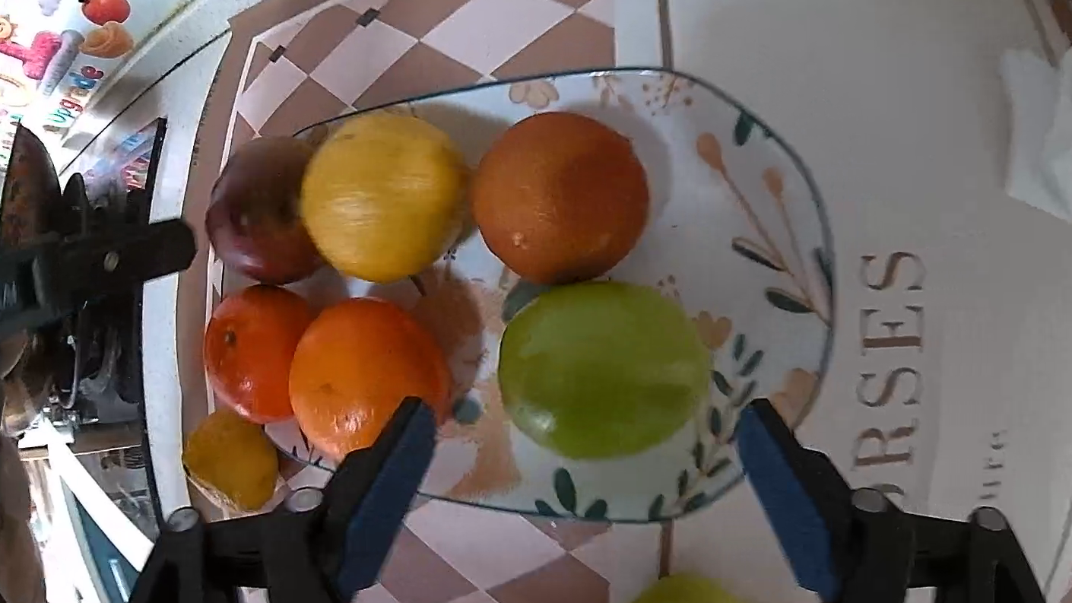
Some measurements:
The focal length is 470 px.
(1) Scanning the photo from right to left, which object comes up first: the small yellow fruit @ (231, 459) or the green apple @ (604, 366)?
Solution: The green apple.
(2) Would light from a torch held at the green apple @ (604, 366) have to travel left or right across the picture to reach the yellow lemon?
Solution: Left.
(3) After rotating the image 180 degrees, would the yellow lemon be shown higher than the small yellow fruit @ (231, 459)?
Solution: No.
